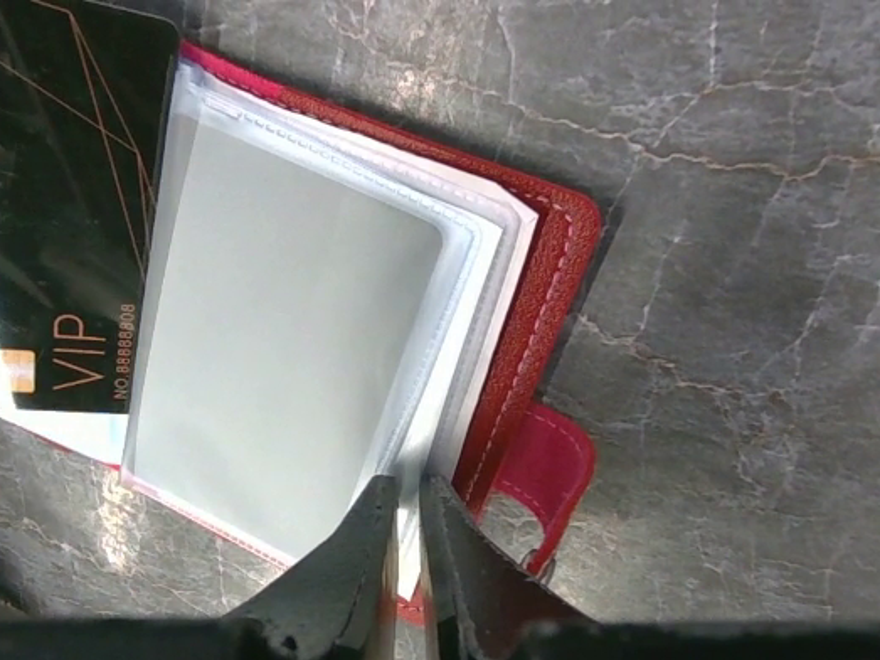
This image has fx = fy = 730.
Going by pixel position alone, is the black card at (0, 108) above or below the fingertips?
above
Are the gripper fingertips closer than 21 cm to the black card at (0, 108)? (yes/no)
yes
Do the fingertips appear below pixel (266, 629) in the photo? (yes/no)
no
